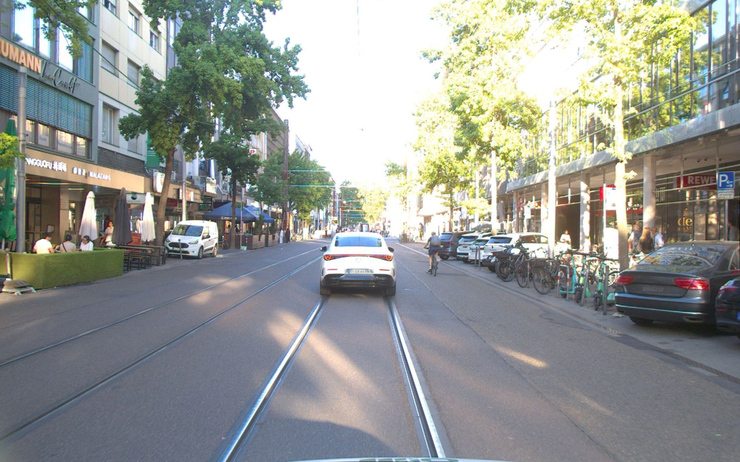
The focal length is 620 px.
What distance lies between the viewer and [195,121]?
90.2 feet

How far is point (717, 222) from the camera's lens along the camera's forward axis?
2283 centimetres

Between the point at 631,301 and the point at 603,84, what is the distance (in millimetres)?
4929

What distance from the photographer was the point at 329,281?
13.9 metres

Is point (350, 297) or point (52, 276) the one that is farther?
point (52, 276)

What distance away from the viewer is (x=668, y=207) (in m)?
26.6

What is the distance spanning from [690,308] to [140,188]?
25.9 m

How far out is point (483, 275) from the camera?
24.1 metres

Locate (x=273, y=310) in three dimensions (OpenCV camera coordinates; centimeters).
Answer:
(-197, 152, 1194)

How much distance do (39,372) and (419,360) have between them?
418cm

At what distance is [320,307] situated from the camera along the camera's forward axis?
1256 cm

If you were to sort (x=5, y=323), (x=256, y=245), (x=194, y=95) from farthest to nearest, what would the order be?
(x=256, y=245)
(x=194, y=95)
(x=5, y=323)

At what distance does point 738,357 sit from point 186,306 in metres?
9.53

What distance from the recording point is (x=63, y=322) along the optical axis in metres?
10.2

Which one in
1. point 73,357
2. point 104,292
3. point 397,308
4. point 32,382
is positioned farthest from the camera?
point 104,292

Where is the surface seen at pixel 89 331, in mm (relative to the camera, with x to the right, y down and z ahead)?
(-4248, 1474, 9230)

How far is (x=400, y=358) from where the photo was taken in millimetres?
7480

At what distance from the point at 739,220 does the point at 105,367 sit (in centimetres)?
2199

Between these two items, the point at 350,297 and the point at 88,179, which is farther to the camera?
the point at 88,179

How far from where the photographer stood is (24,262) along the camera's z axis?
15.1 meters

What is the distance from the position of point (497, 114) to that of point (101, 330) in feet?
74.9

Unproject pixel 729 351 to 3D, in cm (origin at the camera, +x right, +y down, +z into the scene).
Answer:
(508, 171, 893)

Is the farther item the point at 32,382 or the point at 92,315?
the point at 92,315
